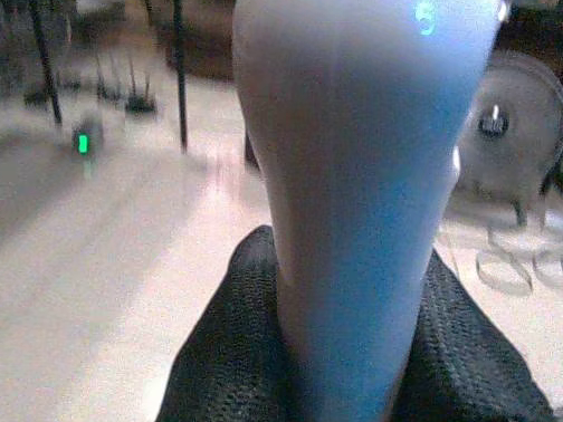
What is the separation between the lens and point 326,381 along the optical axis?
6.0 centimetres

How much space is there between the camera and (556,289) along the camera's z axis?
3.815 ft

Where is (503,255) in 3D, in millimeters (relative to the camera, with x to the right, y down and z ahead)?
(627, 125, 1273)

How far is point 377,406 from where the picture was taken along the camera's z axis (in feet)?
0.212

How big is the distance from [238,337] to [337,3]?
0.046 metres

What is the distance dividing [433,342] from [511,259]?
1.356 m

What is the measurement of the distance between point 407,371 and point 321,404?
0.044 ft

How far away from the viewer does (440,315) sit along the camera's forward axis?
65 mm

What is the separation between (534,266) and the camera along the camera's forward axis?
48.98 inches

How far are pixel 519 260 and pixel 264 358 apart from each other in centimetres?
137.9

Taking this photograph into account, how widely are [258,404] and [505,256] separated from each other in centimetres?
137.3

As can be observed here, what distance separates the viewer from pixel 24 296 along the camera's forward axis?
1002mm

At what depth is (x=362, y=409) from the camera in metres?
0.063

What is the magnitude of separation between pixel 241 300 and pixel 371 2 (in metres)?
0.044

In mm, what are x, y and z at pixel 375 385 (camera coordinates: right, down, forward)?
(13, 24, 62)

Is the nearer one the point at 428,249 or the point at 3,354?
the point at 428,249

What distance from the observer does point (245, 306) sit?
0.065 meters

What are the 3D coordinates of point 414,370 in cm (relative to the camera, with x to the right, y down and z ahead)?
(1.9, 2.2, 6.3)

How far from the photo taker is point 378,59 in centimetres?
6.0
